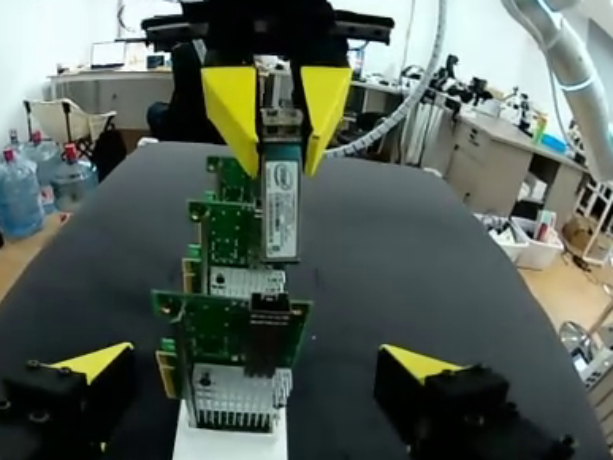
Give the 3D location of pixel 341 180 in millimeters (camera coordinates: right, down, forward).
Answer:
(67, -94, 630)

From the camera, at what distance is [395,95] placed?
2.607m

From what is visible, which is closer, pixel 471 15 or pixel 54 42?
pixel 54 42

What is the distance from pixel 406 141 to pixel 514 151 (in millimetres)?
1053

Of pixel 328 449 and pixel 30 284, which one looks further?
pixel 30 284

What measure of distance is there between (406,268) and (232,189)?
26.5 centimetres

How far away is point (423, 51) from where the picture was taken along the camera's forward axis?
2.704 m

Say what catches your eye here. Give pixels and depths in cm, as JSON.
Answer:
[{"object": "module", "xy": [282, 203], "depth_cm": 11.8}]

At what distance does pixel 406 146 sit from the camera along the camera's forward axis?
268.2cm

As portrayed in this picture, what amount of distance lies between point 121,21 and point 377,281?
10.824ft

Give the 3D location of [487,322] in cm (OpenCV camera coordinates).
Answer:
(22.8, 11.2, 36.0)

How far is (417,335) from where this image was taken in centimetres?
32.9

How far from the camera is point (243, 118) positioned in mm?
124

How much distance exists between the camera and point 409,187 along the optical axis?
656 mm

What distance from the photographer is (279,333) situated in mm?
125

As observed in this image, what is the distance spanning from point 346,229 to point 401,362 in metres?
0.394

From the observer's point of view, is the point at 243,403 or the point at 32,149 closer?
the point at 243,403

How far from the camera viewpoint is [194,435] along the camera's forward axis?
197 mm
